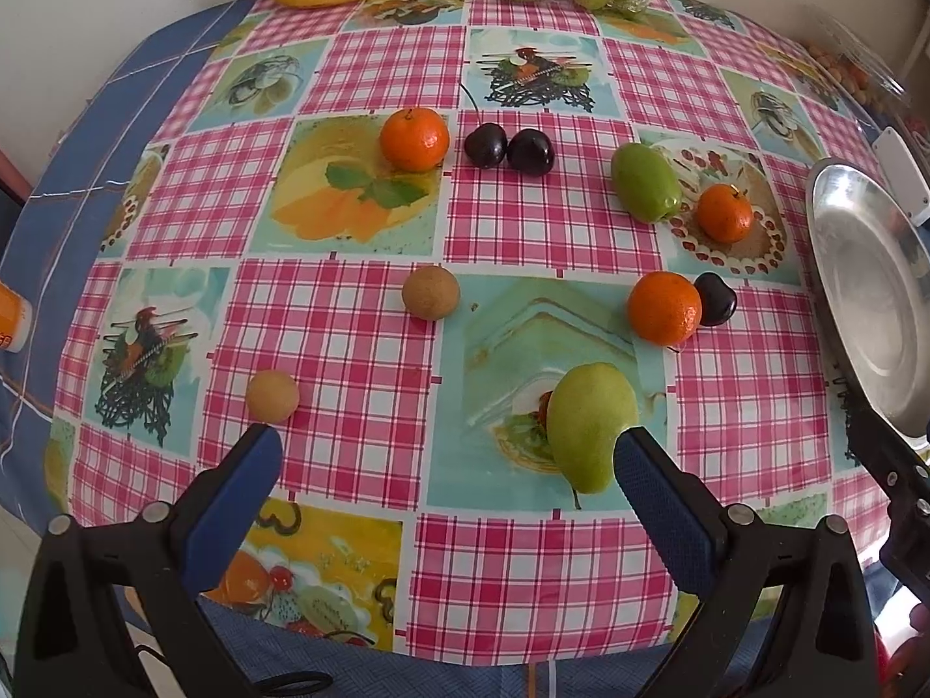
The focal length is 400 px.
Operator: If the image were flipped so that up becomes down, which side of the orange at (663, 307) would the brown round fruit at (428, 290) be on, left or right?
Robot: left
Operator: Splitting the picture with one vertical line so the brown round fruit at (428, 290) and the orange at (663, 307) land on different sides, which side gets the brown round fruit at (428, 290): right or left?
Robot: left
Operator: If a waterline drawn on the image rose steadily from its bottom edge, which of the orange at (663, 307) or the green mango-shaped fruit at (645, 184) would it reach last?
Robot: the green mango-shaped fruit
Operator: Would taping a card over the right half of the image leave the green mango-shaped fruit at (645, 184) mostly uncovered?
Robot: no
